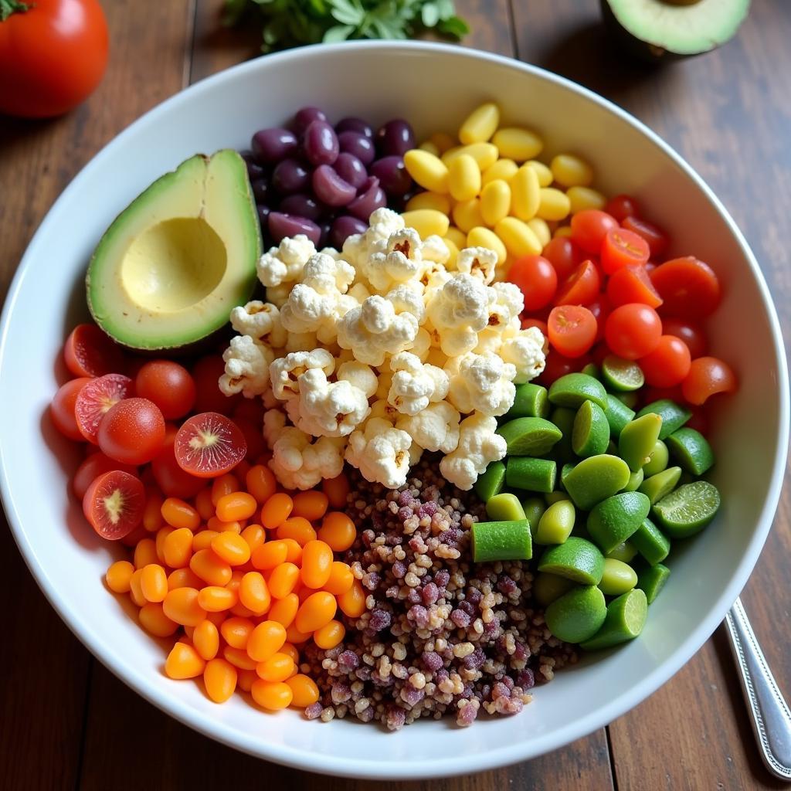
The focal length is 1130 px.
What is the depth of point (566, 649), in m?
0.42
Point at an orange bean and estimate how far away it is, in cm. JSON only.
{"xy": [220, 680], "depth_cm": 40.0}
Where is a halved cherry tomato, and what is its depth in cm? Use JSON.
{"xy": [208, 446], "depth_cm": 42.3}
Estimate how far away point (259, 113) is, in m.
0.48
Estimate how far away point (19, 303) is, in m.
0.43
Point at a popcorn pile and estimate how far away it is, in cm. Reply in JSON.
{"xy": [381, 356], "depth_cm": 40.9}
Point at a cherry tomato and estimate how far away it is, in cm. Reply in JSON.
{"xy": [113, 504], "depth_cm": 42.2}
